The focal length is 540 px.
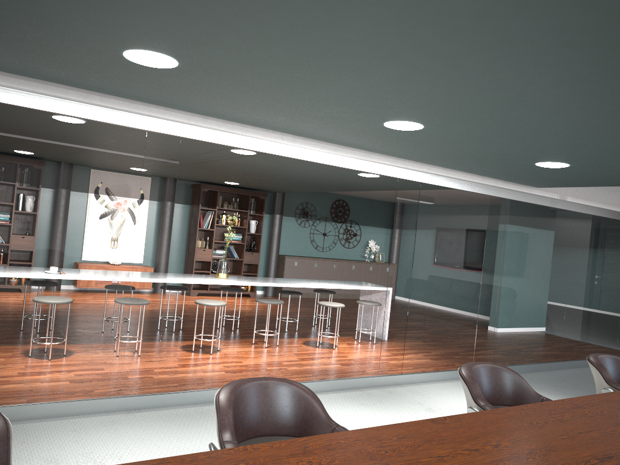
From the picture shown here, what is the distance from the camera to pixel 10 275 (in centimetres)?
319

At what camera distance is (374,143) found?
4.07 meters

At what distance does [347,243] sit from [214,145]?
23.5ft

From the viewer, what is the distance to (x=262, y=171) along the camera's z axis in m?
6.88

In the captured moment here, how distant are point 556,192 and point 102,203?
15.7ft

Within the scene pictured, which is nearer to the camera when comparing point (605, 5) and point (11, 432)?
point (11, 432)

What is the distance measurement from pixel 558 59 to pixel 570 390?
441cm

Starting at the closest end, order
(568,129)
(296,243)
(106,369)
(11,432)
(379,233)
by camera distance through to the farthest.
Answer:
(11,432)
(568,129)
(106,369)
(296,243)
(379,233)

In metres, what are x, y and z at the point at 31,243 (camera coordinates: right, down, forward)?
(-1.68, 0.07, 3.24)

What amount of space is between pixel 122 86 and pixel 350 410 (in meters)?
2.76

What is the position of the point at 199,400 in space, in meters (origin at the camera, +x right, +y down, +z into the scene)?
(-0.80, 1.21, 3.87)

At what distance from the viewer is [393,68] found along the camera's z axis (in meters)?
2.27

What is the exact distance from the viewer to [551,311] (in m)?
6.20

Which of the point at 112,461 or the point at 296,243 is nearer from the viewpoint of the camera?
the point at 112,461

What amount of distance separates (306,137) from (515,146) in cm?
152

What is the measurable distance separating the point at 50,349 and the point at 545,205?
511 cm

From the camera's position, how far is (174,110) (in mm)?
3581

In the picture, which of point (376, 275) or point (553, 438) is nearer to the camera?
point (553, 438)

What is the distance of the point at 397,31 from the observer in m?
1.87

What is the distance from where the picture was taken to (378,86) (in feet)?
8.42

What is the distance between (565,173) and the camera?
459 cm

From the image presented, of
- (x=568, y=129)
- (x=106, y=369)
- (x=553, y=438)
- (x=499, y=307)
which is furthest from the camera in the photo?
(x=499, y=307)

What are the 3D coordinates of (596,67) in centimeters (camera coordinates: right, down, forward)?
(108, -62, 202)
